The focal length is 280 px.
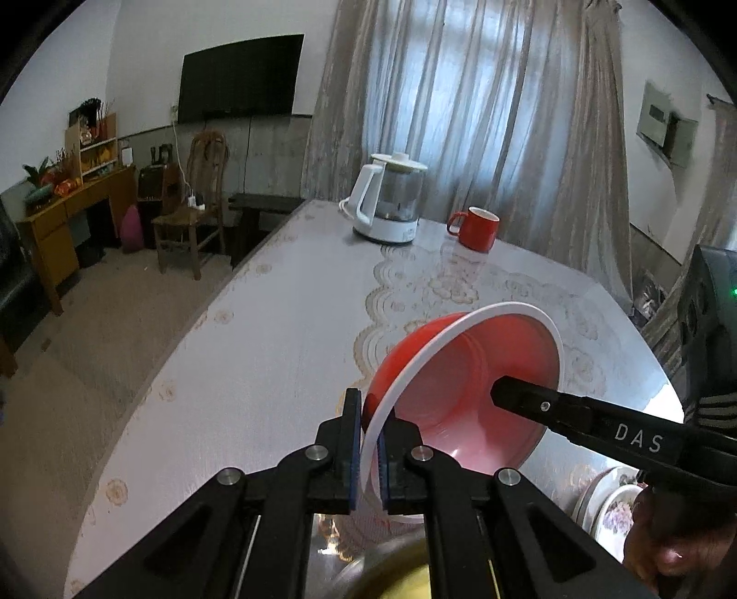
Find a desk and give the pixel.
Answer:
[60, 217]

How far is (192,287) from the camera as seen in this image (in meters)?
1.616

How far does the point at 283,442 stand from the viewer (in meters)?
0.218

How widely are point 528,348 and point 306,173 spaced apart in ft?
6.077

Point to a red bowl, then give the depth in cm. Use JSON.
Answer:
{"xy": [465, 383], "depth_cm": 15.0}

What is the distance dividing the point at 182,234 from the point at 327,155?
1141mm

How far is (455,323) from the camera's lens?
0.091 meters

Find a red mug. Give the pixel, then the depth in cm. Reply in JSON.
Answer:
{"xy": [477, 228], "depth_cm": 59.1}

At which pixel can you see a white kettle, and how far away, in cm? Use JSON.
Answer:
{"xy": [392, 203], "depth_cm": 50.7}

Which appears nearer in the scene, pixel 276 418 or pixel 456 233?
pixel 276 418

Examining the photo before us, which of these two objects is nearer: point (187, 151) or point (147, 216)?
point (187, 151)

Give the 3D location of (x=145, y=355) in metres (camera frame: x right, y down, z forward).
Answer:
(-1.167, 0.178, 1.142)

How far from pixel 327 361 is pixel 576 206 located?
6.073ft

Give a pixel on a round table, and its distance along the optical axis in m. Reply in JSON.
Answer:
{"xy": [240, 350], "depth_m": 0.285}

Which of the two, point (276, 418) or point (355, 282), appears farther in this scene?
point (355, 282)

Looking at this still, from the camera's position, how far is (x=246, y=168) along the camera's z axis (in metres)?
1.696

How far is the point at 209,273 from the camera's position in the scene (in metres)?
1.768

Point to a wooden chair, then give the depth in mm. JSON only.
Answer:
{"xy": [194, 212], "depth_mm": 1580}

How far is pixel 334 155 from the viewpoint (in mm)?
1554

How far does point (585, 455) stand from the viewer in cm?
23.6

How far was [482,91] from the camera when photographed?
114.1cm

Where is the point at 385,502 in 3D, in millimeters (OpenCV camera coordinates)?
(5, 49, 65)

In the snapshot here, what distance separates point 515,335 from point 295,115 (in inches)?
77.39
